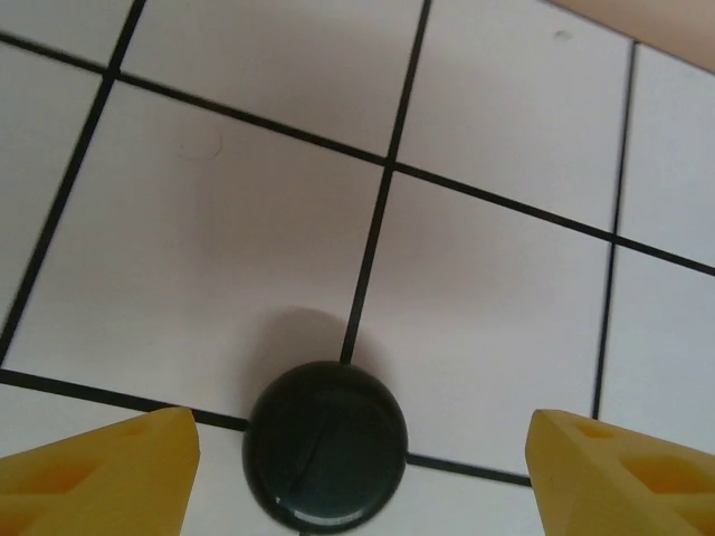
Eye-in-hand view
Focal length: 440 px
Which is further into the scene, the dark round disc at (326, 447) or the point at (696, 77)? The point at (696, 77)
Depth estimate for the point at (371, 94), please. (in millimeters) 167 mm
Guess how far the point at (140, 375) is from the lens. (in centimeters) 13.4 cm
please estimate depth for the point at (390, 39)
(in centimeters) 17.3 cm
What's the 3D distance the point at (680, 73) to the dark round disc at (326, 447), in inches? 9.0 in
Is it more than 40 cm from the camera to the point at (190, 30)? No
